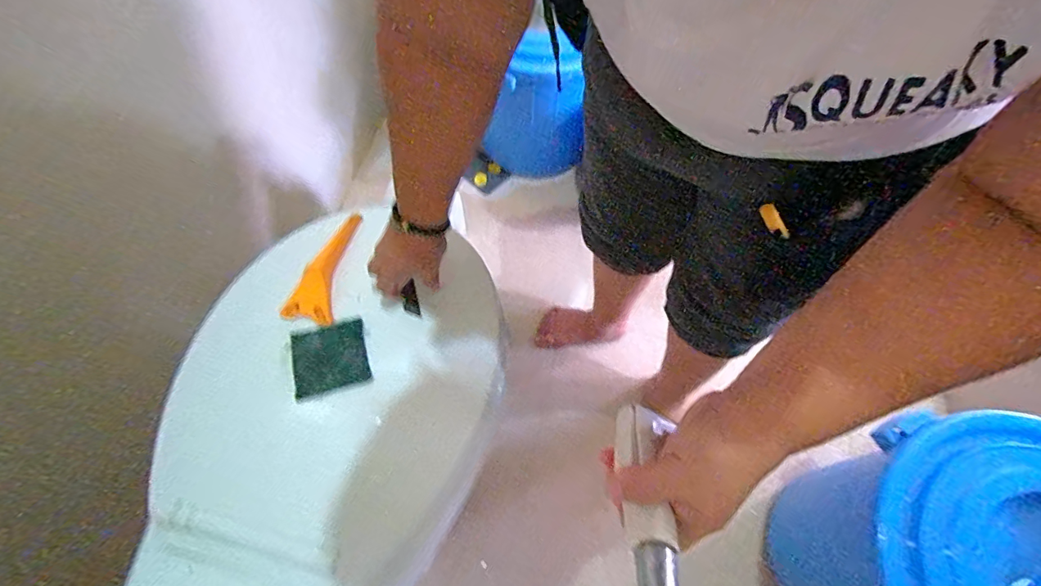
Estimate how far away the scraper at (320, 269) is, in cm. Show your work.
Endpoints: (354, 213), (321, 326)
True size ≈ 14.2 cm
Size in the image = √((354 - 321)² + (326 - 213)²) = 118 px
Focal length ≈ 460 px
Depth = focal length · true size / size in the image = 460 · 14.2 / 118 = 55.4 cm
